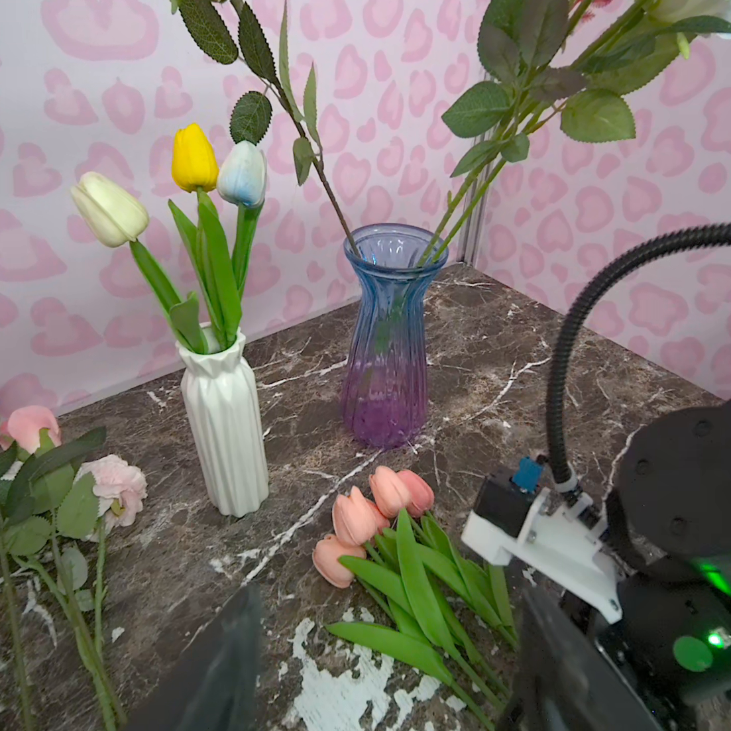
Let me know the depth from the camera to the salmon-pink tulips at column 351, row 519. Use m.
0.400 metres
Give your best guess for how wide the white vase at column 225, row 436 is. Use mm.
56 millimetres
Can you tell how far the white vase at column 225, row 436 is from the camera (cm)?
38.3 centimetres
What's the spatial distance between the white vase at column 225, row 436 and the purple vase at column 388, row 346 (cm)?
17.4 centimetres
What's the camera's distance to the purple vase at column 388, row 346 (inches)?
18.0 inches
